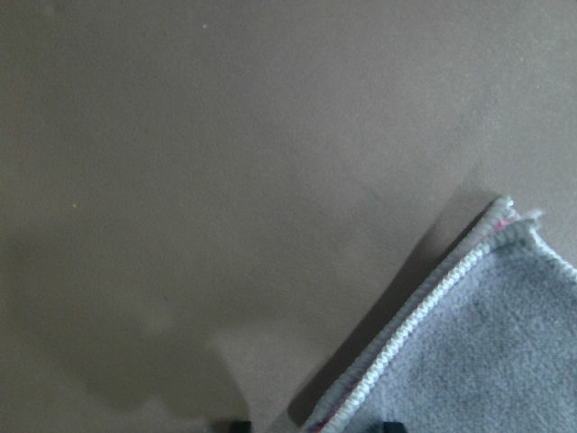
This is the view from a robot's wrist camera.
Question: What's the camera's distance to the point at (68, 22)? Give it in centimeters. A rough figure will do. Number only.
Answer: 13

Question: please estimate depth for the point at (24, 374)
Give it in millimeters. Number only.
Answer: 138

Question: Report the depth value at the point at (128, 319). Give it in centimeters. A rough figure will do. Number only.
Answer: 14

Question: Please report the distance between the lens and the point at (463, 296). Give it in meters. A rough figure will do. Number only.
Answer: 0.16

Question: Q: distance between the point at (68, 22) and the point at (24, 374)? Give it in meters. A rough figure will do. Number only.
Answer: 0.12

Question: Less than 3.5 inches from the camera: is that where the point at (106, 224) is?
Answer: no

